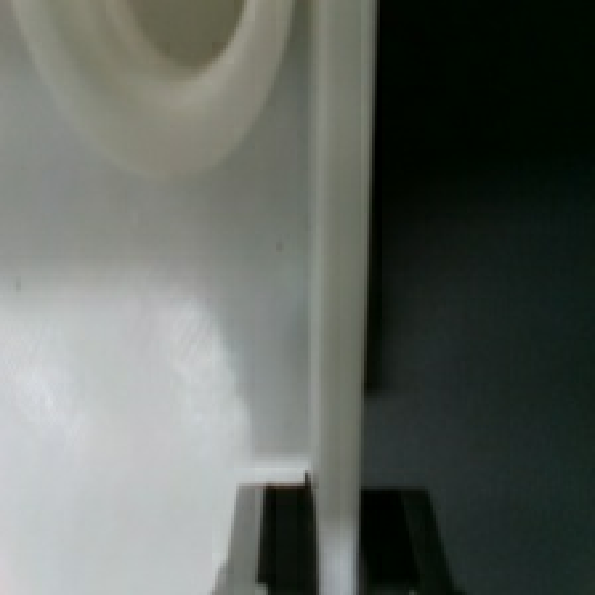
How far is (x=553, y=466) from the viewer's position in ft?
0.398

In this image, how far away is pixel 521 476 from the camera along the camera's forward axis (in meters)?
0.122
